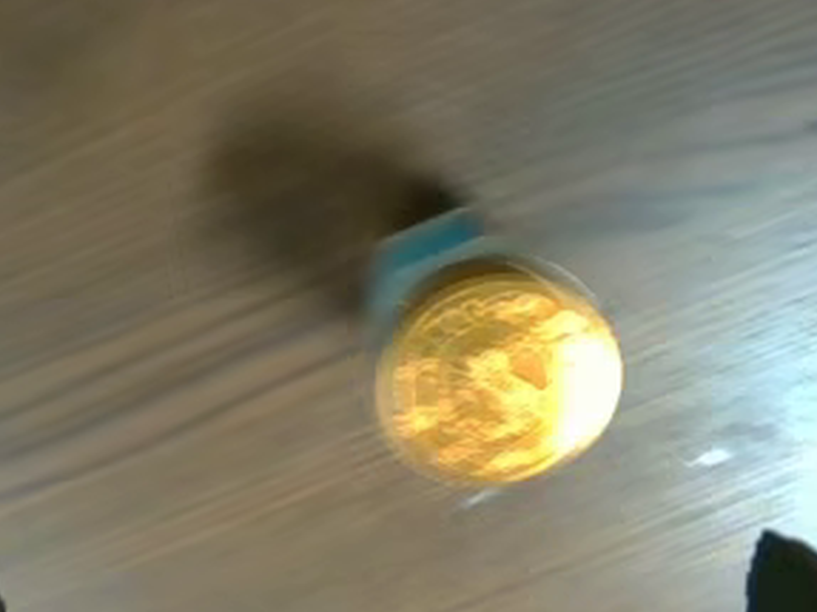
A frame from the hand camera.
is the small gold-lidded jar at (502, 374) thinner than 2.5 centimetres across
nope

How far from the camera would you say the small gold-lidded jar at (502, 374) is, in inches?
6.2 inches

